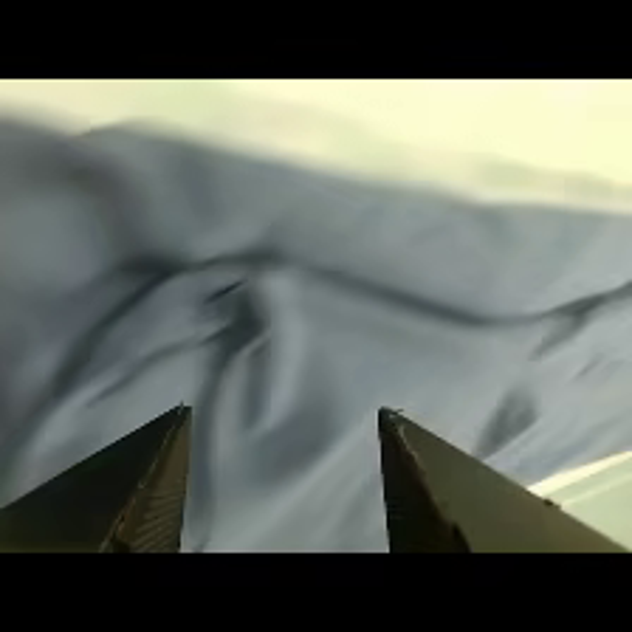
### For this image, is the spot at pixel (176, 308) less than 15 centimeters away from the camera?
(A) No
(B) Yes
A

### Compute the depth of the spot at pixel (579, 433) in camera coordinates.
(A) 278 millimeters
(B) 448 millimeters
B

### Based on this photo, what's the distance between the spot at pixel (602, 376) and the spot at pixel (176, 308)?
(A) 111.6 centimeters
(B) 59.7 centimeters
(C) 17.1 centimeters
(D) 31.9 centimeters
D

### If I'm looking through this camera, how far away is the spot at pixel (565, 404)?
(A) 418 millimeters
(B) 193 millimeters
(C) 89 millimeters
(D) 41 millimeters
A

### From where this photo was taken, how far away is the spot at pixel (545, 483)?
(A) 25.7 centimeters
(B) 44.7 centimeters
B

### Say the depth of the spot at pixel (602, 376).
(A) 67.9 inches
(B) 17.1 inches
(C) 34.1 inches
B

